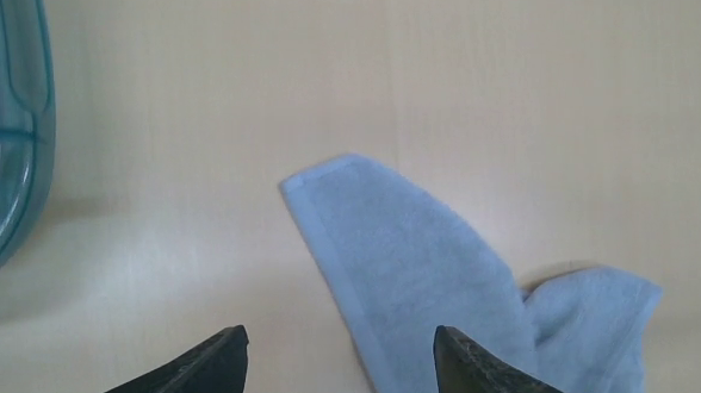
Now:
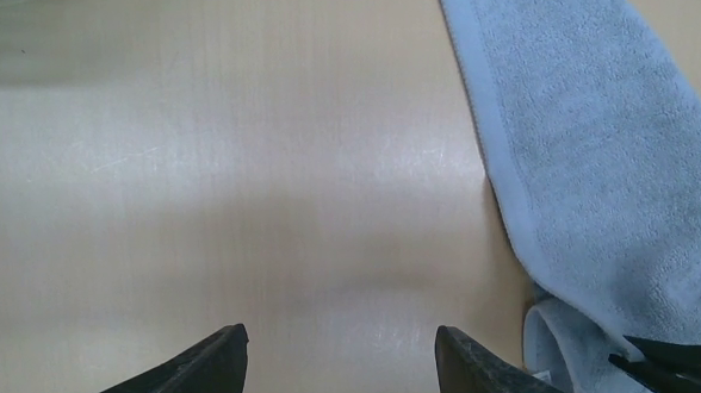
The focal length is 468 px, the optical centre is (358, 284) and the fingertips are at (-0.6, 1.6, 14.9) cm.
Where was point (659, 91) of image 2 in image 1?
[471, 262]
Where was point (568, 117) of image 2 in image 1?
[406, 287]
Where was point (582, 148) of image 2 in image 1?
[421, 309]
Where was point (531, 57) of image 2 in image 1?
[371, 247]
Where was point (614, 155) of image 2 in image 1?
[447, 311]
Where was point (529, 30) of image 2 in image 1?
[367, 228]
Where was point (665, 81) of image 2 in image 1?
[474, 254]
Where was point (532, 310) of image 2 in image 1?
out of view
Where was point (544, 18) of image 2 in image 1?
[376, 219]
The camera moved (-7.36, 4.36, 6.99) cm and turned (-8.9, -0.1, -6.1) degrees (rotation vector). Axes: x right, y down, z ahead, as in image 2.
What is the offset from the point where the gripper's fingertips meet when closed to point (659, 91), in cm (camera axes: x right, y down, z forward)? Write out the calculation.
In image 1: (471, 262)
Lens distortion: small
Corrected for the turn = (471, 262) rotated by (8.9, 0.1, 6.1) degrees = (480, 201)
Parallax in x = 480 - 659 = -179 px
Pixels from centre = 480 - 358 = 122 px
Depth = (focal length · move right - pixels from centre · move ahead) / parallax = (468 · (-7.36) - 122 · 6.99) / (-179) = (-3444.48 - 852.78) / (-179) = -4297.26 / (-179) = 24.0 cm
Right of the camera ≈ 15.7 cm
Down from the camera ≈ -10.1 cm
Offset = (right, down, depth) - fingertips = (15.7, -10.1, 24.0) - (-0.6, 1.6, 14.9) = (16.3, -11.7, 9.1) cm
Between the fingers? no
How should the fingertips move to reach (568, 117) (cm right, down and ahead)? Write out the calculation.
In image 1: (406, 287)
Lens distortion: small
Corrected for the turn = (406, 287) rotated by (8.9, 0.1, 6.1) degrees = (411, 219)
Parallax in x = 411 - 568 = -157 px
Pixels from centre = 411 - 358 = 53 px
Depth = (focal length · move right - pixels from centre · move ahead) / parallax = (468 · (-7.36) - 53 · 6.99) / (-157) = (-3444.48 - 370.47) / (-157) = -3814.95 / (-157) = 24.3 cm
Right of the camera ≈ 11.0 cm
Down from the camera ≈ -8.8 cm
Offset = (right, down, depth) - fingertips = (11.0, -8.8, 24.3) - (-0.6, 1.6, 14.9) = (11.6, -10.4, 9.4) cm
Between the fingers? no
